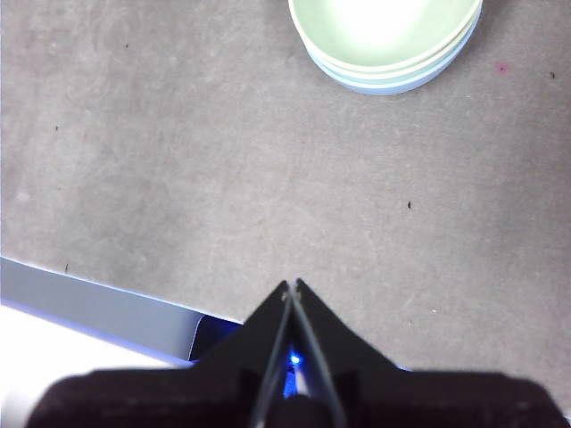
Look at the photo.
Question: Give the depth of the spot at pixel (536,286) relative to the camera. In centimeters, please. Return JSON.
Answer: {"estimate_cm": 30}

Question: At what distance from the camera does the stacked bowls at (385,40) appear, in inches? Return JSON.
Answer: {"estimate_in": 14}

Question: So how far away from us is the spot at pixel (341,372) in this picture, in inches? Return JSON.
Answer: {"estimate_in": 3}

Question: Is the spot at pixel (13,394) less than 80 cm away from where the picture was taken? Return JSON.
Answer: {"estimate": true}

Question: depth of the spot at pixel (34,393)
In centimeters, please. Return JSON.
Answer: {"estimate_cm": 41}

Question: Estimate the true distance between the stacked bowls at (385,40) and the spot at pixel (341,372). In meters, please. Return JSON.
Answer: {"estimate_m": 0.34}

